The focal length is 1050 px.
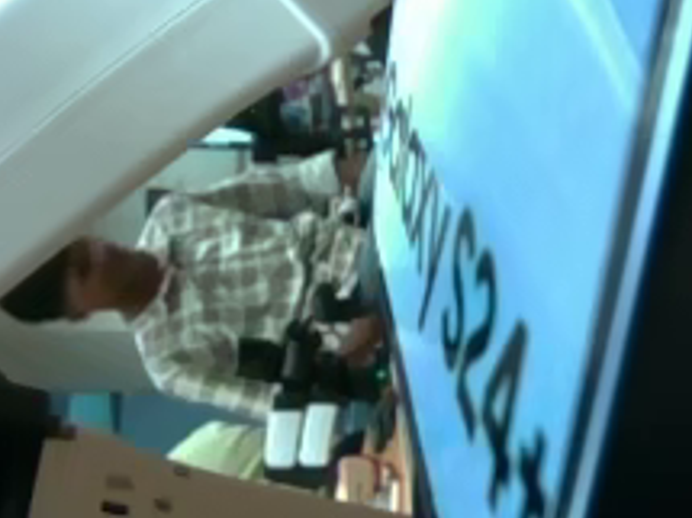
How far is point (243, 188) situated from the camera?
7.192 ft

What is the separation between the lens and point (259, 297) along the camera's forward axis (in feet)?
6.50

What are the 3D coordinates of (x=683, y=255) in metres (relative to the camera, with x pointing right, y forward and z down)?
(0.012, 0.036, 0.000)

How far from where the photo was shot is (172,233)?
2.08 m

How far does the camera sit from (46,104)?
0.706 ft

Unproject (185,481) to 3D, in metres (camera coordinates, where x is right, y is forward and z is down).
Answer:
(-0.047, 0.319, 0.067)

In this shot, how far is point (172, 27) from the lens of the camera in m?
0.21

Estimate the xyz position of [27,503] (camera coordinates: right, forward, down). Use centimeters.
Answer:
(-8.4, 29.1, 6.6)

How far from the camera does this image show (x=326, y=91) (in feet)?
7.95

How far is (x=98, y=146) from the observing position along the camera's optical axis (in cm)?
22.1

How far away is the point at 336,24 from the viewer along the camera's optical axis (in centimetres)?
20.6

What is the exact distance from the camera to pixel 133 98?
0.707 ft
